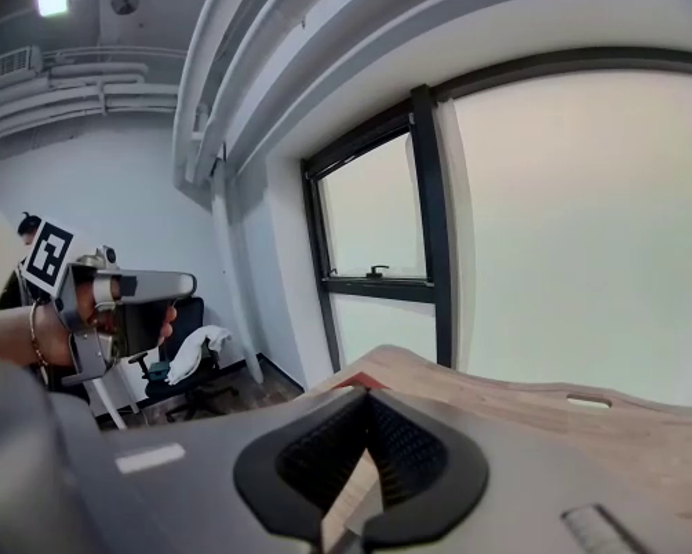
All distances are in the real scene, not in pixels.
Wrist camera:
Going straight from the point at (215,259) to the point at (195,210) covers 53.6 cm.
The range from the camera to the point at (182,288) is 19.7 cm.
For the point at (262,367) versus the point at (332,99), the deeper object is the point at (262,367).
Looking at the point at (195,210) and the point at (467,130), the camera sits closer to the point at (467,130).
Measured from the camera, the farther of the point at (301,120) and the point at (215,259) is the point at (215,259).
